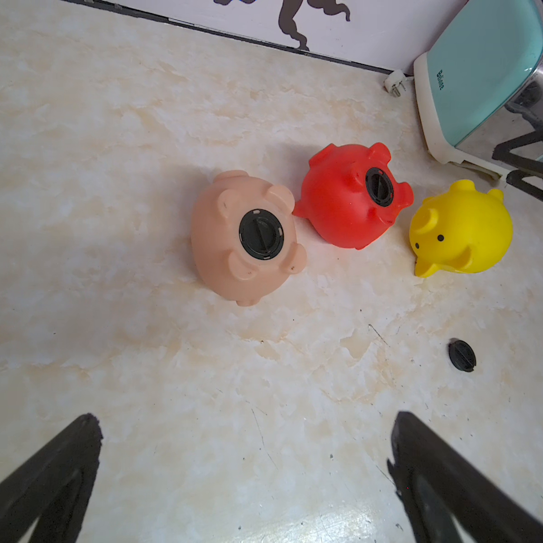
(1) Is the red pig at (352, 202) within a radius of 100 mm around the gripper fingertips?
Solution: No
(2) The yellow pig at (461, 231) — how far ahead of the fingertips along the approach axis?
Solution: About 10.8 in
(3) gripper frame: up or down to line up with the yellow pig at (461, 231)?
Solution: Down
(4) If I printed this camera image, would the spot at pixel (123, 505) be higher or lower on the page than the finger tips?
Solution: Lower
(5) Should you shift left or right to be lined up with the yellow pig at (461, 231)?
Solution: Right
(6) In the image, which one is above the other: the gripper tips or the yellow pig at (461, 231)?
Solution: The yellow pig at (461, 231)
